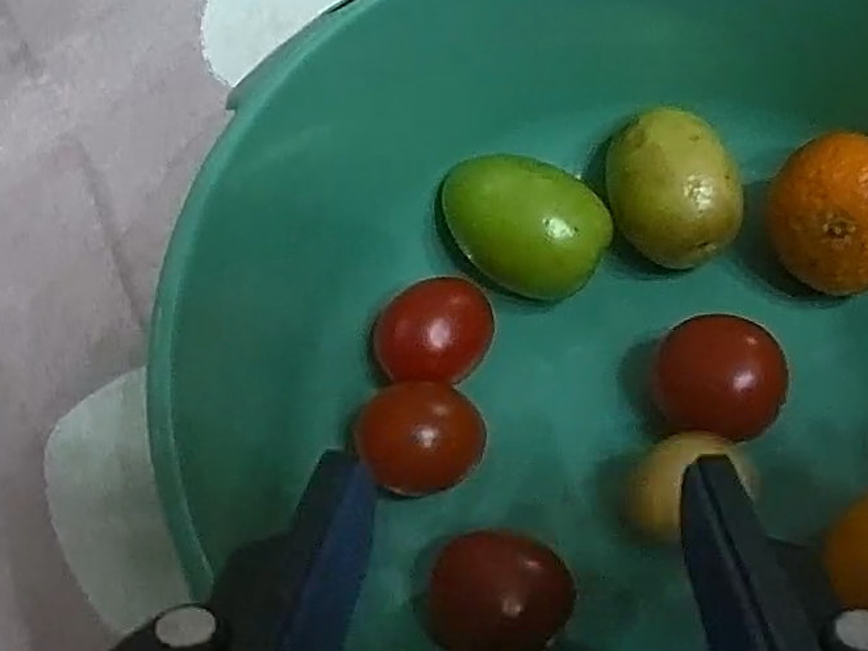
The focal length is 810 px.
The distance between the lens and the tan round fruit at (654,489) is 17.1 centimetres.
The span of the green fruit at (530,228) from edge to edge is 4.3 centimetres.
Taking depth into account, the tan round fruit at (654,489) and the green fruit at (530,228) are 6.9 centimetres apart.
